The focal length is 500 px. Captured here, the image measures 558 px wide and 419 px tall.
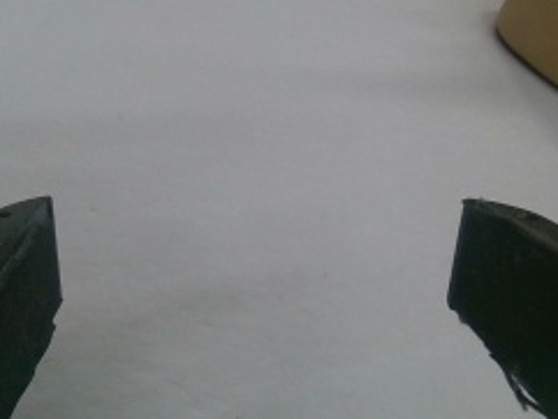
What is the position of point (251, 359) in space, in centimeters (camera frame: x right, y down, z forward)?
(-0.8, 4.0, 13.4)

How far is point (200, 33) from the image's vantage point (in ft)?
0.660

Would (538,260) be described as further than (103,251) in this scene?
No

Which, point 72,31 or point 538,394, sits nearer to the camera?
point 538,394

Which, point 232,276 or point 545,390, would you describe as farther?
point 232,276

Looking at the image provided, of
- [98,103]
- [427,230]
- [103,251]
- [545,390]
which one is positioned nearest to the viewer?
[545,390]

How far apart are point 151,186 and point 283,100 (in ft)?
0.229

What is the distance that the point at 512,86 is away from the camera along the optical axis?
0.865ft

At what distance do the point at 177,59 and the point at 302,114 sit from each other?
0.171ft

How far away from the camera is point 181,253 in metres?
0.143

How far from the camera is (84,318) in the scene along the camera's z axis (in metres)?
0.122

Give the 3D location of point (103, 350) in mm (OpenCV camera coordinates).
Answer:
(-44, 35, 119)

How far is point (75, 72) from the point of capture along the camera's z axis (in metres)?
0.166

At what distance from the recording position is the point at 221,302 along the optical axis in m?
0.140

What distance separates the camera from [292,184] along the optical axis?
0.573ft

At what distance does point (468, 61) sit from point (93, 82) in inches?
7.27

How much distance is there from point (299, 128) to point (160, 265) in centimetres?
8.1

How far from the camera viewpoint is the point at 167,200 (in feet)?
0.497

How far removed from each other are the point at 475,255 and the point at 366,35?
170mm

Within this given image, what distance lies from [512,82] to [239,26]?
0.462ft

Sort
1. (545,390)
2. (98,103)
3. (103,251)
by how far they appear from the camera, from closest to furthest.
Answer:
(545,390), (103,251), (98,103)

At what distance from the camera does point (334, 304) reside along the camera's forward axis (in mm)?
154

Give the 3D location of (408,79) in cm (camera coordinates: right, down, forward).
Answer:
(5.6, -5.8, 23.5)
